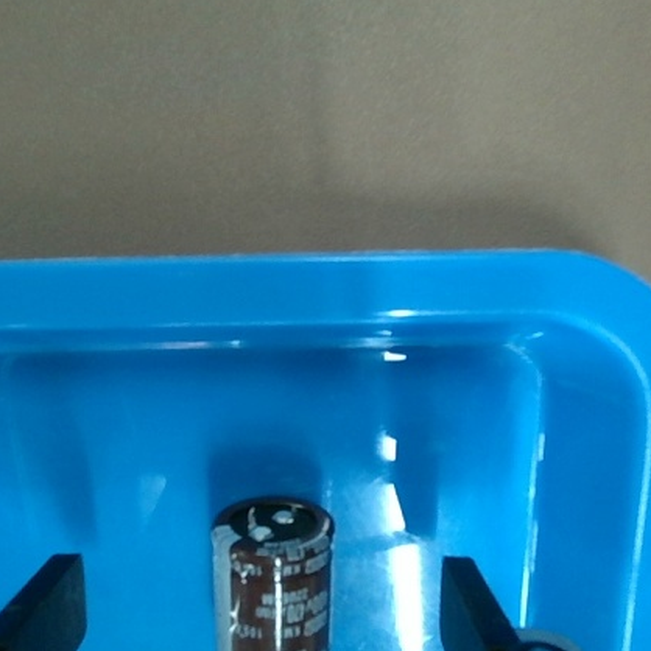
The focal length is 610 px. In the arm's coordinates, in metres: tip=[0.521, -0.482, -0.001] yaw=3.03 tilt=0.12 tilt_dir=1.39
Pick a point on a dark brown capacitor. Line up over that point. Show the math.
Dark brown capacitor: pixel (274, 605)
Going straight down, the gripper lands at: (263, 590)
Offset right in the picture ≈ 0.005 m
Offset up in the picture ≈ 0.012 m (measured parallel to the ground, though from here the point appears below the landing spot)
Picture right, in the arm's axes = (cos(yaw), sin(yaw)) = (cos(3.03), sin(3.03)) = (-0.994, 0.111)
Picture up, in the arm's axes = (-sin(yaw), cos(yaw)) = (-0.111, -0.994)
Move = offset right × picture right + offset up × picture up = 0.005 × (-0.994, 0.111) + 0.012 × (-0.111, -0.994) = (-0.006, -0.011) m
Target = tip + move = (0.521, -0.482) + (-0.006, -0.011) = (0.515, -0.493) m
Length of the move = √((-0.006)² + (-0.011)²) = 0.013 m
Lined up before moving (within 0.02 m)? 0.013 < 0.02, so yes
